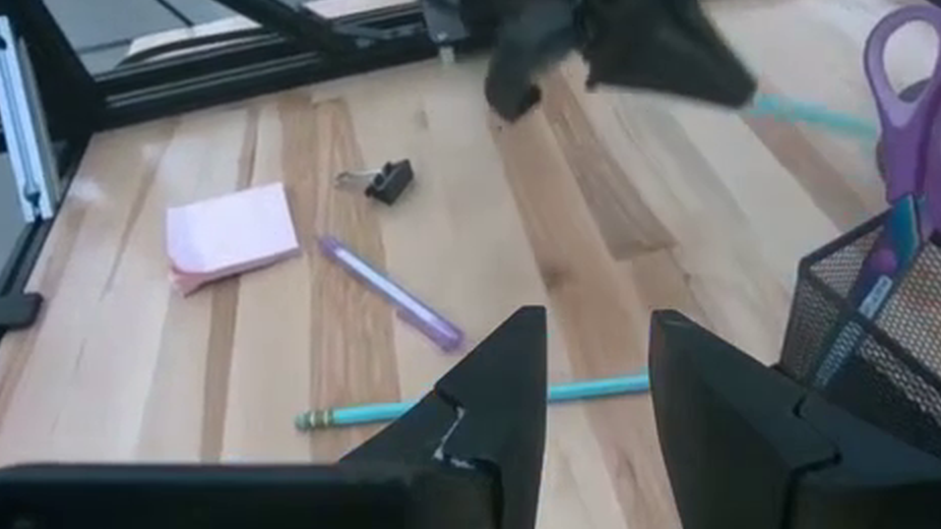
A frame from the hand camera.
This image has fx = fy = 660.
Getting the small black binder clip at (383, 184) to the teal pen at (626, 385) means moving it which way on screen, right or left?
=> right
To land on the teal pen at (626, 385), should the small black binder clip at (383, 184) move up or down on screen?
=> down
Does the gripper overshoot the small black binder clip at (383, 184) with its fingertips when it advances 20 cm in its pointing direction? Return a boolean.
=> false
